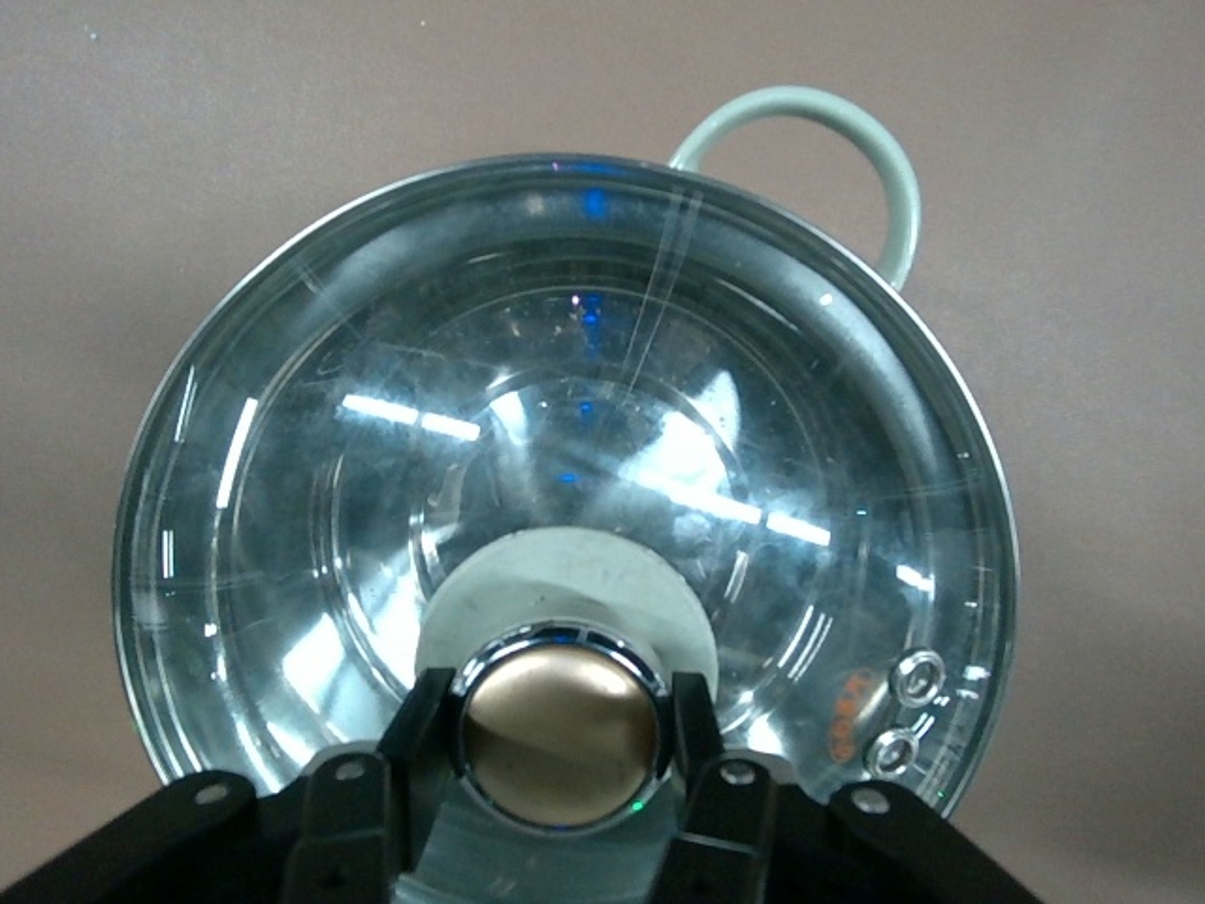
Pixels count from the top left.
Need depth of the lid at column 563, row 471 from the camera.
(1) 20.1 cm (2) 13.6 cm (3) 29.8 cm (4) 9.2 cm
1
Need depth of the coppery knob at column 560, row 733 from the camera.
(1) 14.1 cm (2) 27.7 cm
1
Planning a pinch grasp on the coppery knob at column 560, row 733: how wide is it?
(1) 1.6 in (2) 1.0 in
1
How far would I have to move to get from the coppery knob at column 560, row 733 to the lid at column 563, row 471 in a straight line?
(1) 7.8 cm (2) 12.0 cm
1
